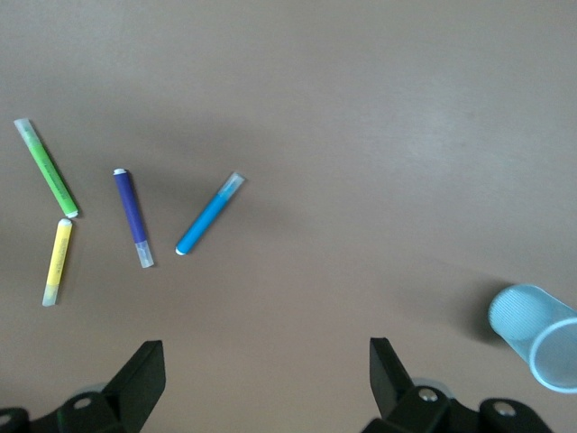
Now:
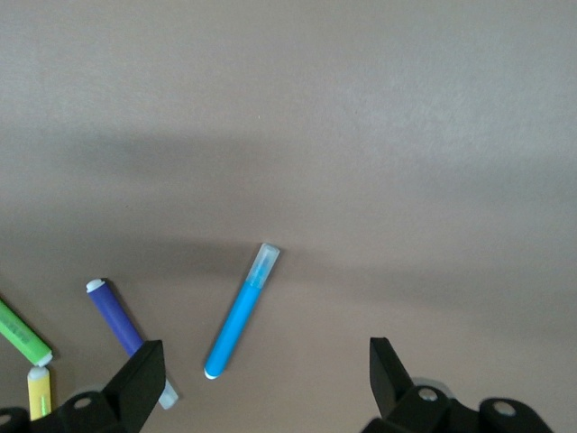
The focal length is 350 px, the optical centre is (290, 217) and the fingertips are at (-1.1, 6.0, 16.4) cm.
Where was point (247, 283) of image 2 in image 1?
[218, 194]
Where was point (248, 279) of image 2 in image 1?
[219, 192]
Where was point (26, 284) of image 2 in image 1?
[73, 160]
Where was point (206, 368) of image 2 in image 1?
[178, 247]
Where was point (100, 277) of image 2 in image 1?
[124, 168]
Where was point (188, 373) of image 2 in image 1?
[165, 250]
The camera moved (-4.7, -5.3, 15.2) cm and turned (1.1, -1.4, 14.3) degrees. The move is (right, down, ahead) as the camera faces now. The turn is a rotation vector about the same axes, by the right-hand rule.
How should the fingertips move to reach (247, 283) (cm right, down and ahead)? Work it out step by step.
Match in image 1: (218, 194)
Lens distortion: small
With the camera's turn undone = (218, 194) rotated by (-1.1, 1.4, -14.3) degrees = (224, 218)
Disparity in y = 218 - 283 = -65 px
Pixels from centre = 218 - 217 = 1 px
Depth = (focal length * move down - pixels from centre * move ahead) / disparity = (350 * (-5.3) - 1 * 15.2) / (-65) = (-1855 - 15.2) / (-65) = -1870.2 / (-65) = 28.8 cm
Right of the camera = (x - centre x) * depth / focal length = (247 - 290) * 28.8 / 350 = -3.5 cm
Down from the camera = (y - centre y) * depth / focal length = (283 - 217) * 28.8 / 350 = 5.4 cm
Offset = (right, down, depth) - fingertips = (-3.5, 5.4, 28.8) - (-1.1, 6.0, 16.4) = (-2.4, -0.6, 12.4) cm
Between the fingers? no
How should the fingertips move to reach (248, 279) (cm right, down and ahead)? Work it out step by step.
Match in image 1: (219, 192)
Lens distortion: small
With the camera's turn undone = (219, 192) rotated by (-1.1, 1.4, -14.3) degrees = (225, 216)
Disparity in y = 216 - 279 = -63 px
Pixels from centre = 216 - 217 = -1 px
Depth = (focal length * move down - pixels from centre * move ahead) / disparity = (350 * (-5.3) - (-1) * 15.2) / (-63) = (-1855 - (-15.2)) / (-63) = -1839.8 / (-63) = 29.2 cm
Right of the camera = (x - centre x) * depth / focal length = (248 - 290) * 29.2 / 350 = -3.5 cm
Down from the camera = (y - centre y) * depth / focal length = (279 - 217) * 29.2 / 350 = 5.2 cm
Offset = (right, down, depth) - fingertips = (-3.5, 5.2, 29.2) - (-1.1, 6.0, 16.4) = (-2.4, -0.8, 12.8) cm
Between the fingers? no
